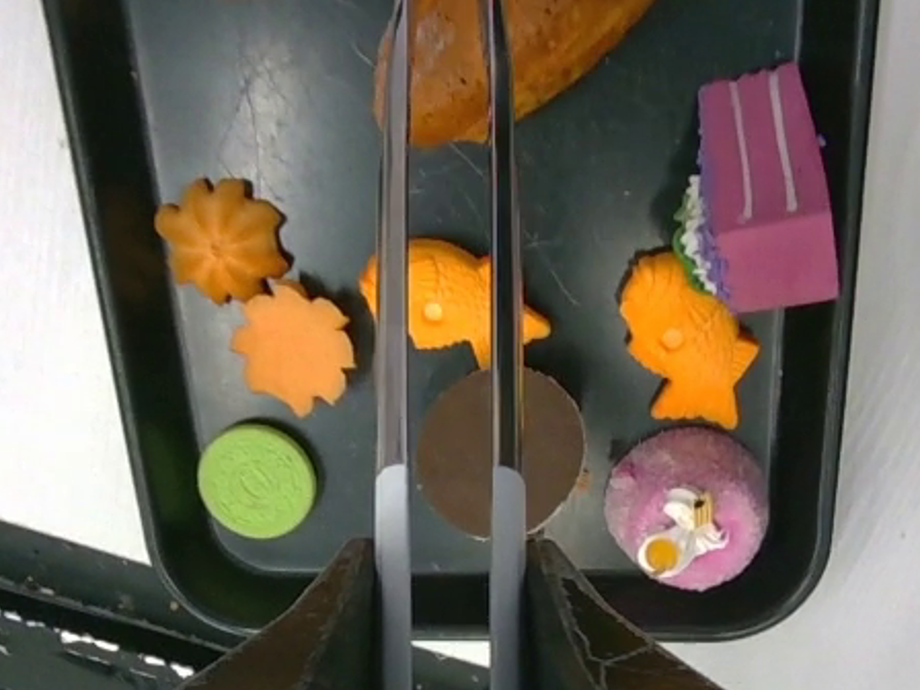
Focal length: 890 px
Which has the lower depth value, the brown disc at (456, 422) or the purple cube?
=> The purple cube.
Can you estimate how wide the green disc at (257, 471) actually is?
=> Approx. 44 mm.
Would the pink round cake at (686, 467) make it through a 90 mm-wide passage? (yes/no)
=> Yes.
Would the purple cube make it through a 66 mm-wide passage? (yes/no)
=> Yes.
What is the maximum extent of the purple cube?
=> Approx. 72 mm.
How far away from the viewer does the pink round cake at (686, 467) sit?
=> Approx. 293 mm.
